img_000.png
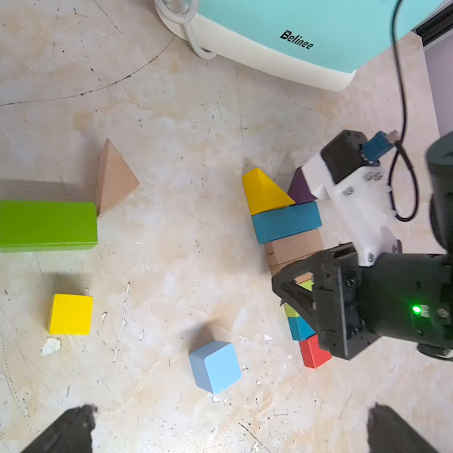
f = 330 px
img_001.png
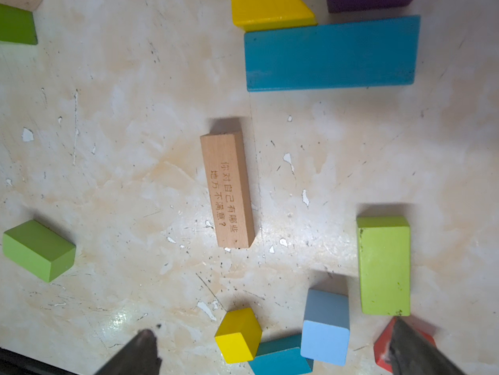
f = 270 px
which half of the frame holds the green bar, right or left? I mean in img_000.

Left

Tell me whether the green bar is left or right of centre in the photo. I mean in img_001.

Right

